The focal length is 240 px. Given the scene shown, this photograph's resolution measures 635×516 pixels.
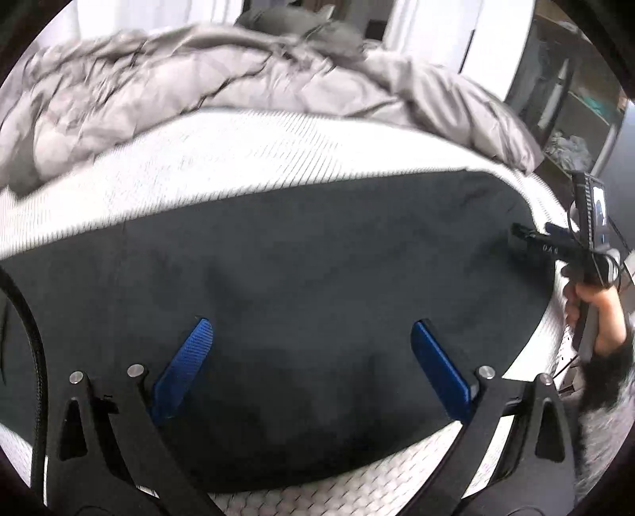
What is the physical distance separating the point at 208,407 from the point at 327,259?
0.148m

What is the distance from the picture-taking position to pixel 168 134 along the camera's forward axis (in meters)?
0.371

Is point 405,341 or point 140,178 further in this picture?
point 140,178

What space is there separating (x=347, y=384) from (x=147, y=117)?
1.774 feet

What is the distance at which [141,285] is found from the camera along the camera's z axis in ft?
0.529

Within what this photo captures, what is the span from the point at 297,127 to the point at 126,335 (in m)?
0.440

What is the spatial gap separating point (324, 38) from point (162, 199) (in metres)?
0.570

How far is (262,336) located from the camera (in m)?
0.158

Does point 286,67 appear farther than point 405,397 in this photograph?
Yes

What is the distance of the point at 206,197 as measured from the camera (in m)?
0.262

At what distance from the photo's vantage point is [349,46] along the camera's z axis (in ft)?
1.552

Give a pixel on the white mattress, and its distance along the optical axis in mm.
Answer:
[238, 158], 329 mm

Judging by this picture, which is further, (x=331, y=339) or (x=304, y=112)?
(x=304, y=112)

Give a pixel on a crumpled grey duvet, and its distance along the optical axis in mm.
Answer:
(198, 91), 417 mm

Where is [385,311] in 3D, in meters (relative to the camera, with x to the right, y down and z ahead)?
(0.060, 0.050, 0.181)

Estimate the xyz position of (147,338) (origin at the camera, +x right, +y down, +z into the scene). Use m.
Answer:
(-0.114, 0.064, 0.137)

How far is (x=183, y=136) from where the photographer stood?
0.369 meters

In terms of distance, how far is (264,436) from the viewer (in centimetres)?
11.2

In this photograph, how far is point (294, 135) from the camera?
0.406 meters
